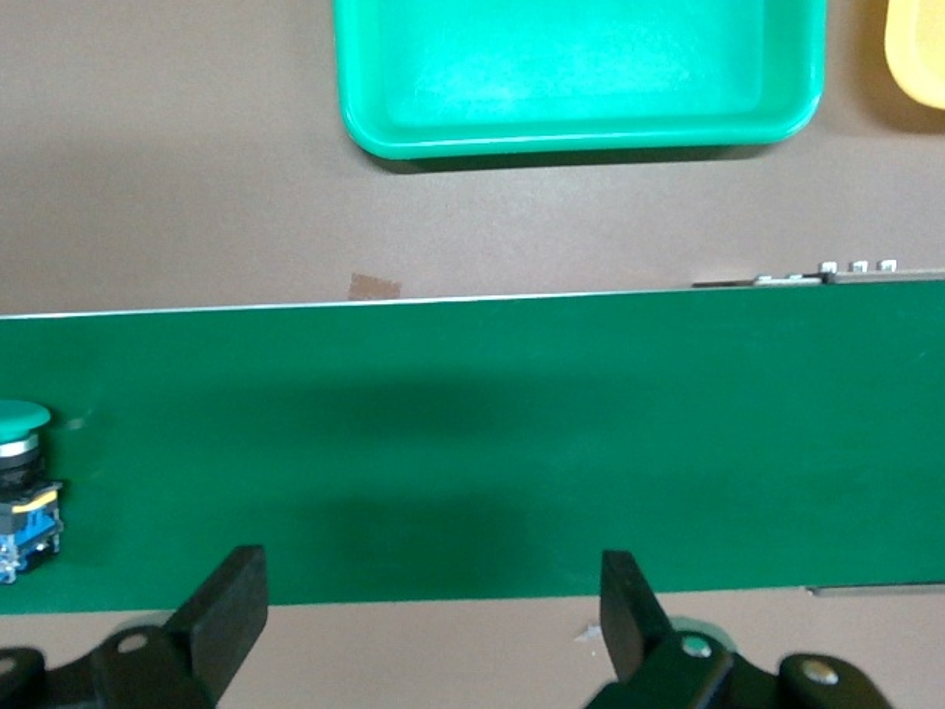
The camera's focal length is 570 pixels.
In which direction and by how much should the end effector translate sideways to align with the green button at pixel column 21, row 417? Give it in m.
Roughly 0.201 meters left for the green button at pixel column 21, row 417.
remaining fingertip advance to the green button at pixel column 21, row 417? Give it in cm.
Roughly 10.5 centimeters.
